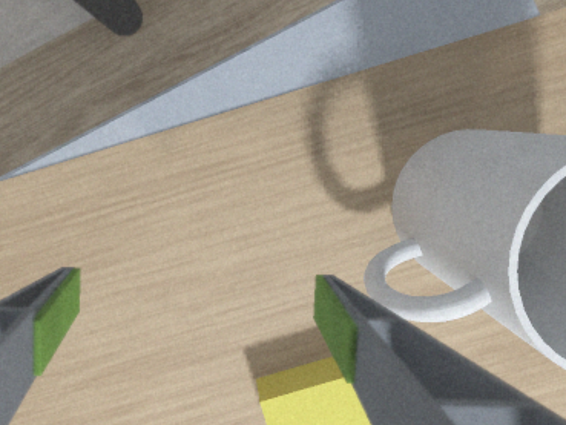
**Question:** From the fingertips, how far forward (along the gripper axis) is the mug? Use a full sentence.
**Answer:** Ignoring sideways offset, the mug is ahead of the fingertips along the tool axis by 5.6 cm.

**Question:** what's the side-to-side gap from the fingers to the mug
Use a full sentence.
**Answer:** The left/right displacement of the mug relative to the tool tip is 10.8 cm to the right.

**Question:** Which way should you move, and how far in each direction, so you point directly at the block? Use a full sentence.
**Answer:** To aim the arm at the block, jog it 5.9 cm to the right and 11.2 cm down.

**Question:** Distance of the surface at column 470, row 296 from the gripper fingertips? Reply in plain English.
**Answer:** Distance from the fingertips to the surface at column 470, row 296: 11.7 cm.

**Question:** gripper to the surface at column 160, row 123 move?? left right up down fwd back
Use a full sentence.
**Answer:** To touch the surface at column 160, row 123, the robot must shift its gripper 2.3 cm to the left, 4.0 cm up and 15.2 cm forward.

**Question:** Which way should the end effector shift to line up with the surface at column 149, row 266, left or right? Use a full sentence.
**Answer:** The lateral correction needed for the surface at column 149, row 266 is to the left.

